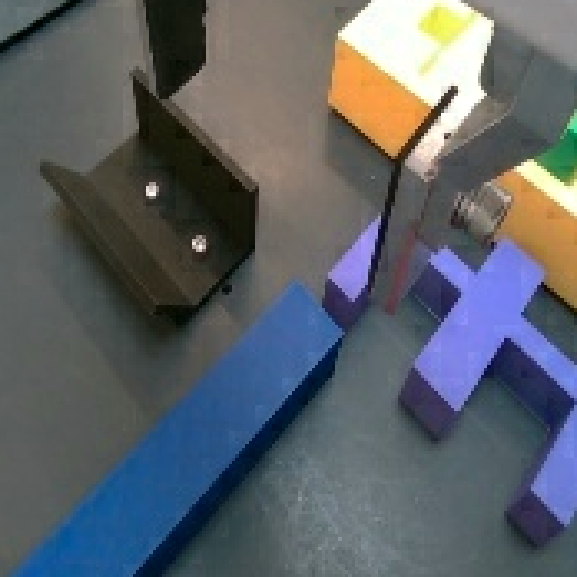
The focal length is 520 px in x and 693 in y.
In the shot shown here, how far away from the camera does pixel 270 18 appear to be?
0.466 metres

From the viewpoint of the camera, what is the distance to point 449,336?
0.999ft

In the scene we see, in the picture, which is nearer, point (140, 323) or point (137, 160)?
point (140, 323)

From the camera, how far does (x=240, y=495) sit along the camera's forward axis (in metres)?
0.287

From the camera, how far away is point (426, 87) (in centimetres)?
35.7

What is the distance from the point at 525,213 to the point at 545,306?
0.051 m

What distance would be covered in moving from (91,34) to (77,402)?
0.267 metres

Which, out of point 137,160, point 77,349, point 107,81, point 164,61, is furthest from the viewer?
point 107,81

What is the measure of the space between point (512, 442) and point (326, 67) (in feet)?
0.866

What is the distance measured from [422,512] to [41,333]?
0.795ft

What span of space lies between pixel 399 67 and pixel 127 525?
281 mm

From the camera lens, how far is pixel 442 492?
29.8cm

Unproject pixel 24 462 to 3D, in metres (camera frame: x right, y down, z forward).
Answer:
(-0.150, 0.074, 0.283)

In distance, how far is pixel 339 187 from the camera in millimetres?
386

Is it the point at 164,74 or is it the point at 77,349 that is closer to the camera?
the point at 164,74

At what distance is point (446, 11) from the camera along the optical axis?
0.401 meters

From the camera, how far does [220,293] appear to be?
0.341 metres

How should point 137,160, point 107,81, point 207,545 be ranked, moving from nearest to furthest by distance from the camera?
point 207,545, point 137,160, point 107,81

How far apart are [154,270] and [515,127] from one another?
260mm

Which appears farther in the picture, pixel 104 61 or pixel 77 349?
pixel 104 61

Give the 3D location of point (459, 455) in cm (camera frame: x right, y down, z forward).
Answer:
(9.7, 7.2, 30.7)

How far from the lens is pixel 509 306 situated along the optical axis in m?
0.315

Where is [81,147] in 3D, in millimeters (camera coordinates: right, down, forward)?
(-160, -82, 385)
